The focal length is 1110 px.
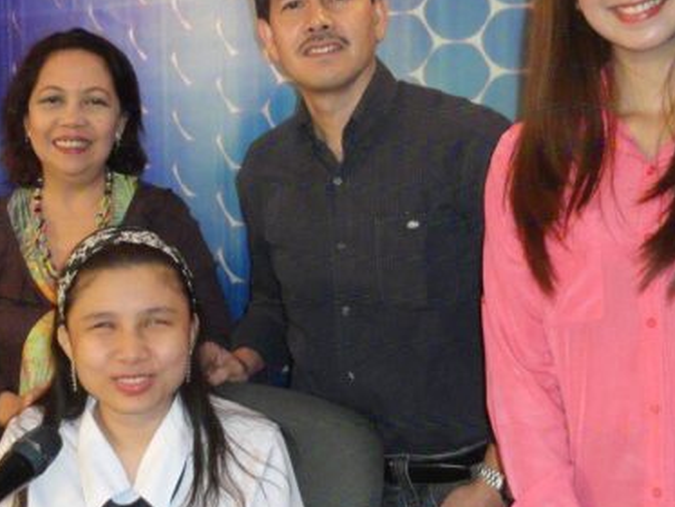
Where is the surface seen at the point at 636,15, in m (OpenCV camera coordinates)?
(0.37, -0.30, 1.43)

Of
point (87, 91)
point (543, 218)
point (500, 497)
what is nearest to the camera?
point (543, 218)

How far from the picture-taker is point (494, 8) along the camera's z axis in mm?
2686

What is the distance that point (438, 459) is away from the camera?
202 cm

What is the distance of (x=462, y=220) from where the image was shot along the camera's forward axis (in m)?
2.05

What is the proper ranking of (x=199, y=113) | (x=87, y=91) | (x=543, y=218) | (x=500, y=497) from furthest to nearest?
(x=199, y=113), (x=87, y=91), (x=500, y=497), (x=543, y=218)

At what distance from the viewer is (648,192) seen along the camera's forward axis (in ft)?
4.73

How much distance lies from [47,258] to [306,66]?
0.81 meters

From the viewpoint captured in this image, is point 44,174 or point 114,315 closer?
point 114,315

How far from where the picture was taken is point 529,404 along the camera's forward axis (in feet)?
5.02

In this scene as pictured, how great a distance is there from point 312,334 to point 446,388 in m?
0.28

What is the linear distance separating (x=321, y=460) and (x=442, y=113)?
751 mm

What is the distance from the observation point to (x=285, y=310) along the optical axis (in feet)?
7.33

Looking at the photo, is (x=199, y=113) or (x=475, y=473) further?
(x=199, y=113)

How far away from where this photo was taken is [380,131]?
2.08 m

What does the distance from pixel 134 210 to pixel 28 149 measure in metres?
0.33

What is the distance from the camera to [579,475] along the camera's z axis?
1.50 meters

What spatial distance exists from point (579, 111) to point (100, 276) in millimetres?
719

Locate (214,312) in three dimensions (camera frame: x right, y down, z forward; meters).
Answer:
(-0.26, 0.12, 2.33)

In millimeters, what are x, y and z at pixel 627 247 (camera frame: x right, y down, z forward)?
(364, -9, 1454)

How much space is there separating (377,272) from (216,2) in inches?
50.1

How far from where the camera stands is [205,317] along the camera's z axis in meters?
2.26

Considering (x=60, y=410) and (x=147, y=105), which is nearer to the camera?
(x=60, y=410)
